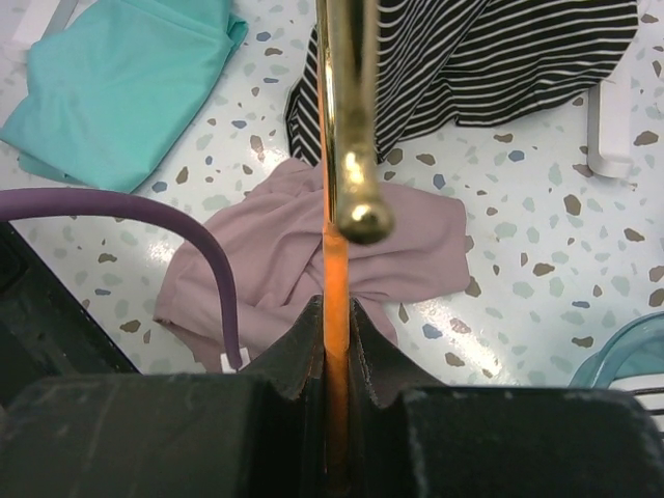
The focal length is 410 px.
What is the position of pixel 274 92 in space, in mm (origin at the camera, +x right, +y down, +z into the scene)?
(-69, -170, 427)

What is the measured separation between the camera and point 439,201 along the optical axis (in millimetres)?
380

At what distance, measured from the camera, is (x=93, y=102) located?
41.0 centimetres

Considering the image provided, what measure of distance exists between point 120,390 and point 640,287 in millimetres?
455

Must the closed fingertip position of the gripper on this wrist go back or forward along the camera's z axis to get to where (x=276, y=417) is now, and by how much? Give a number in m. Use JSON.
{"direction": "back", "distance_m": 0.105}

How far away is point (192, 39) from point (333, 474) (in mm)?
439

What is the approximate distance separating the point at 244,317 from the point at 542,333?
268mm

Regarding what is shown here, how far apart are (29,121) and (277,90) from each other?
0.246 meters

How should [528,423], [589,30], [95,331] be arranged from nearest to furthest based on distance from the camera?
1. [528,423]
2. [589,30]
3. [95,331]

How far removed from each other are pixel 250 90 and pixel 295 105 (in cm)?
5.9

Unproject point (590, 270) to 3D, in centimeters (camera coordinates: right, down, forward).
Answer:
(23.6, 1.4, 38.1)

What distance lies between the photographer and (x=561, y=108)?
0.408 meters

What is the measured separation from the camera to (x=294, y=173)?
38.9 cm

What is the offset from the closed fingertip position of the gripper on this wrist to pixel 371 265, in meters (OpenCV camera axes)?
(0.028, -0.010, 0.198)

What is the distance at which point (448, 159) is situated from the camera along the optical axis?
1.331 feet

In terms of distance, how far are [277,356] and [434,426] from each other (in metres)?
0.061

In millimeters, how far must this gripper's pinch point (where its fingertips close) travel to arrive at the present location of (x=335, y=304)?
51

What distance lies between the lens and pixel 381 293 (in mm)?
353

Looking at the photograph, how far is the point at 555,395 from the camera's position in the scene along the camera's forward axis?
32 mm

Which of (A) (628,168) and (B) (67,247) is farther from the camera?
(B) (67,247)

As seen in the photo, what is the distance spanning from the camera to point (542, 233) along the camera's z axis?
0.389 m

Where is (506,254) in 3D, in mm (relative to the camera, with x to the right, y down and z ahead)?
(158, -1, 387)

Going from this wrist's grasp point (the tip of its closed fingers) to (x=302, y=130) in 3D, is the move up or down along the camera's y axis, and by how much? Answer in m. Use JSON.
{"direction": "up", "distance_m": 0.138}

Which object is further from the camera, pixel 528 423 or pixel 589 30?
pixel 589 30

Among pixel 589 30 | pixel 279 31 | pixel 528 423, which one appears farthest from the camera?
pixel 279 31

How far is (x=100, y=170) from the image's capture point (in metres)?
0.387
